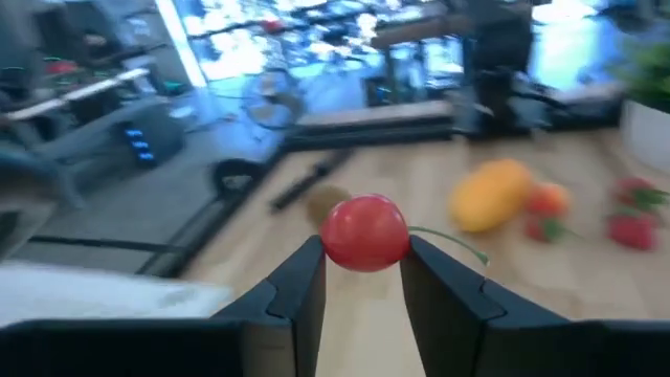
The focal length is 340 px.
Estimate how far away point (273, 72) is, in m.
3.41
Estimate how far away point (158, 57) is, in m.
4.21
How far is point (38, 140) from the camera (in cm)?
287.0
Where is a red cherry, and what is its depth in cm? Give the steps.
Pixel: (363, 231)
Opposite edges: (352, 199), (376, 270)
Apparent size = √((376 - 352)² + (270 - 199)²) = 75 px
Real size ≈ 2.2 cm
Distance from the camera = focal length × real size / apparent size = 340 × 2.2 / 75 = 10.0 cm
